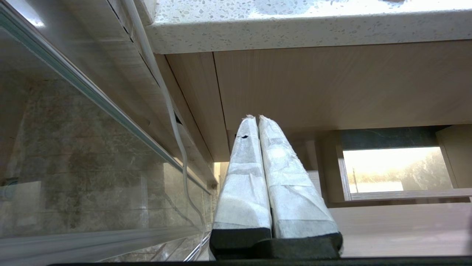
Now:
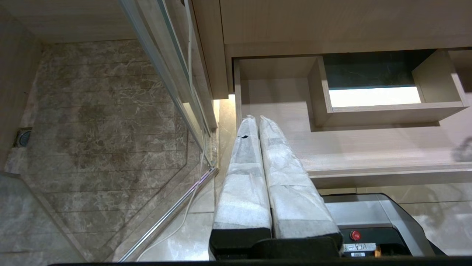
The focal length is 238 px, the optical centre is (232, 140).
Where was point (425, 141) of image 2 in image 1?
[454, 221]
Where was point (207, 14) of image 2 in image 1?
[208, 112]
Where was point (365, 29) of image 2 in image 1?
[394, 117]
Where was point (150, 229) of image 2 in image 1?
out of view
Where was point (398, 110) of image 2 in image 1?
[426, 197]
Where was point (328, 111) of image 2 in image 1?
[346, 199]
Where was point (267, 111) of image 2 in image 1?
hidden
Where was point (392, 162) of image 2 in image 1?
[416, 247]
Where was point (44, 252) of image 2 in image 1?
out of view
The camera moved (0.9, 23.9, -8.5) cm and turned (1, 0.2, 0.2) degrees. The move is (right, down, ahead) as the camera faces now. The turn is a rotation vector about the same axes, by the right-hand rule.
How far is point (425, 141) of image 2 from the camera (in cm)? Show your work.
Match in image 1: (454, 221)
Lens distortion: small
Corrected for the turn = (454, 221) rotated by (-1, -0.2, -0.2) degrees = (454, 225)
Disparity in y = 225 − 141 = 84 px
Pixels from centre = 225 − 140 = 85 px
Depth = (focal length × move down − pixels from centre × move ahead) ÷ disparity = (238 × 23.9 − 85 × (-8.5)) ÷ 84 = (5688.2 − (-722.5)) ÷ 84 = 6410.7 ÷ 84 = 76.3 cm
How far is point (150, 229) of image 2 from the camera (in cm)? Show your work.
Match in image 1: out of view, so can't triangulate
Depth by eye ≈ 90.2 cm
